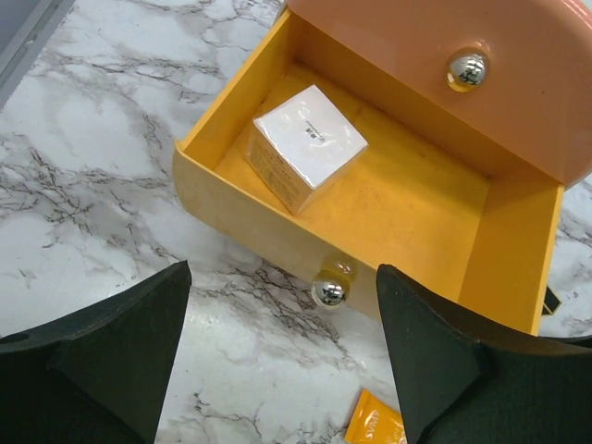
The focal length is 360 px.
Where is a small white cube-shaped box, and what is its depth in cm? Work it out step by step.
Position in the image: (305, 142)
Opposite edges: (262, 178), (338, 111)
Span in pixels = sqrt((338 - 262)**2 + (178 - 111)**2) = 101 px
True span ~ 6.9 cm
Distance = focal length * true span / span in pixels = 360 * 6.9 / 101 = 24.6 cm
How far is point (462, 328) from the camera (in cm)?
8.1
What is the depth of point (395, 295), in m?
0.122
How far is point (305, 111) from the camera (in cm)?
23.5
